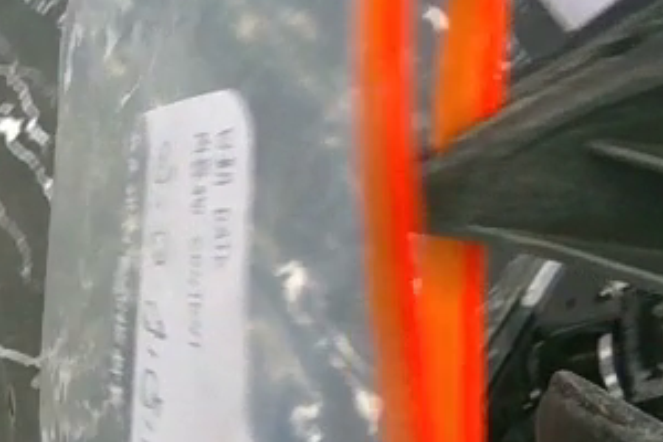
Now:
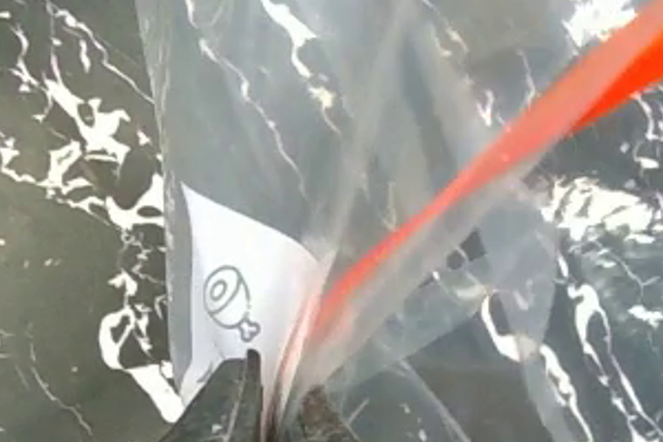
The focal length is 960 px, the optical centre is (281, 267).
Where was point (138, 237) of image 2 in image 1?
out of view
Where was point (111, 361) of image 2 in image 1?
out of view
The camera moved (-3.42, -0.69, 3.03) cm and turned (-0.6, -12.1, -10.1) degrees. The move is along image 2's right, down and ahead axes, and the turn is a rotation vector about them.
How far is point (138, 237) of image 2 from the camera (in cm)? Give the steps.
Same point in image 1: out of view, so can't triangulate
Depth by eye ≈ 35.5 cm
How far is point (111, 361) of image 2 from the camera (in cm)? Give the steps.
Same point in image 1: out of view, so can't triangulate
Depth by eye ≈ 34.3 cm
